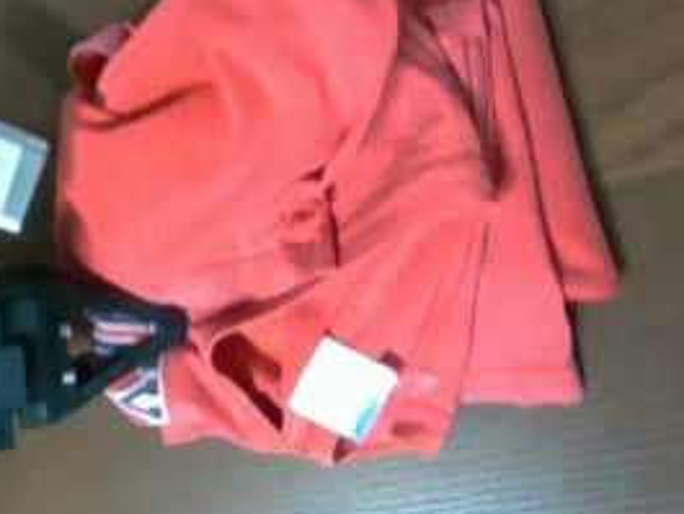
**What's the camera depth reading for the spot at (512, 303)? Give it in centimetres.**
35.5 cm

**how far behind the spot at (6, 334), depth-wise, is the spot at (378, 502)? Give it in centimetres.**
6.7 cm

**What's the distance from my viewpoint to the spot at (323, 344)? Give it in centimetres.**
36.6 cm

